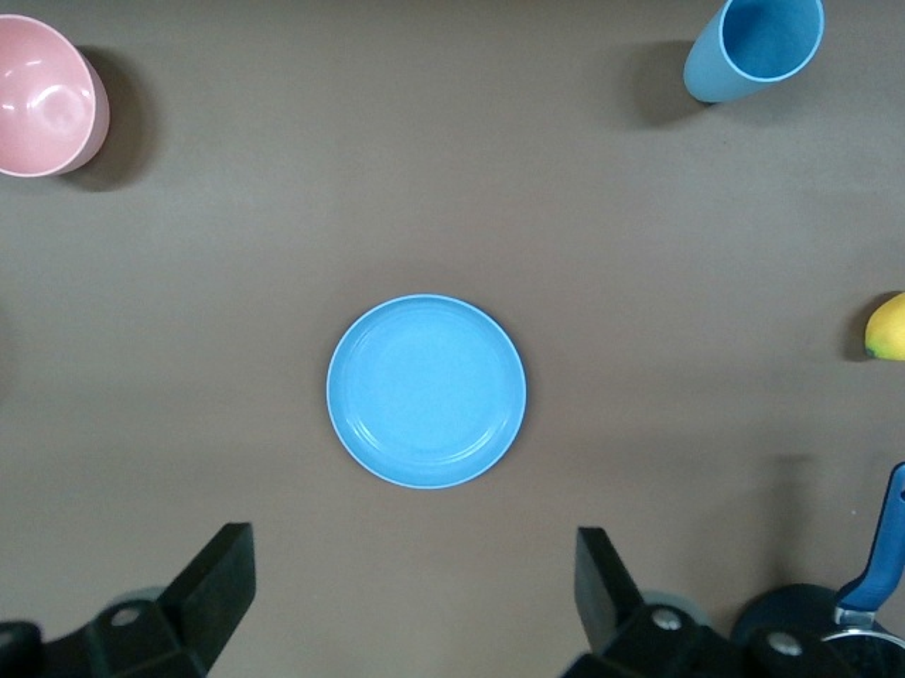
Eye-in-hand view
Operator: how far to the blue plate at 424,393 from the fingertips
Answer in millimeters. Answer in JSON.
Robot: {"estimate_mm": 404}
